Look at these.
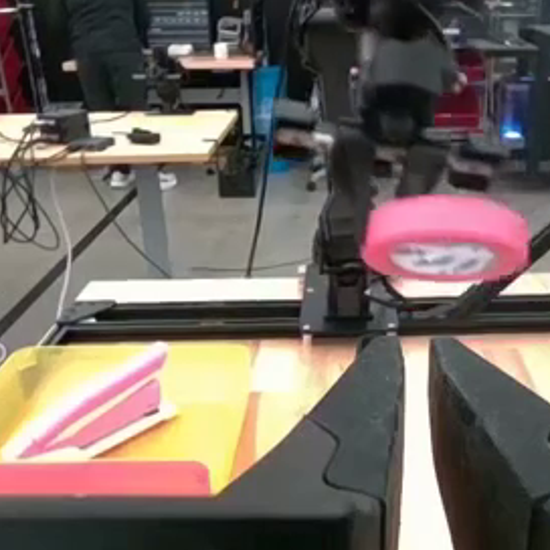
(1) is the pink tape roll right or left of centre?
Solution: Right.
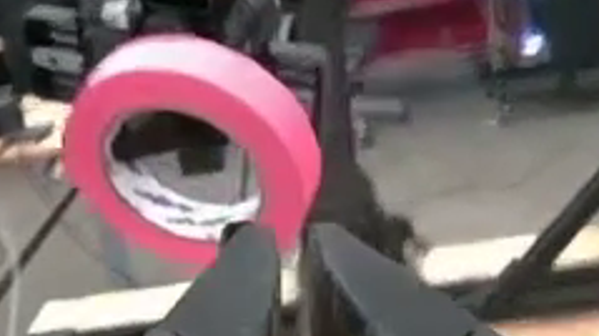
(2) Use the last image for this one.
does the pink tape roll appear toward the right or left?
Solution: Left.
